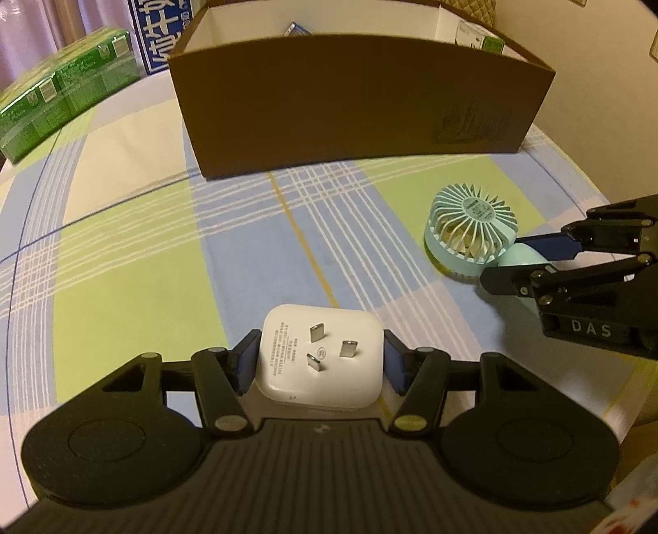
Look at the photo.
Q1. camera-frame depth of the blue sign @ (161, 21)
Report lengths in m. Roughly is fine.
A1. 0.31

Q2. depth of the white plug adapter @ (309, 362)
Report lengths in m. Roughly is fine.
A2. 0.13

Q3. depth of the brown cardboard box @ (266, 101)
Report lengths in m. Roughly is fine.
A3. 0.20

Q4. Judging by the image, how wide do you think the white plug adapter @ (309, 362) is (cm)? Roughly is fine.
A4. 6

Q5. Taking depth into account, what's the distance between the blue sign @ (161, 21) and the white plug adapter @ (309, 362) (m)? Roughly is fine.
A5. 0.51

